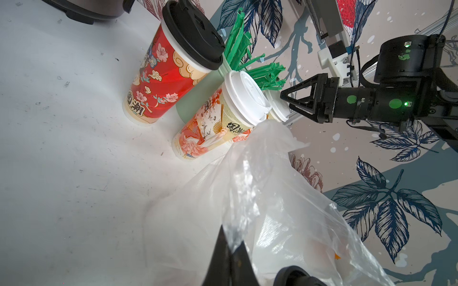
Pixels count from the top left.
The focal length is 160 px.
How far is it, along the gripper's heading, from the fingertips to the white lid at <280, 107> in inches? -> about 11.8 inches
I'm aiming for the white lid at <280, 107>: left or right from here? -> right
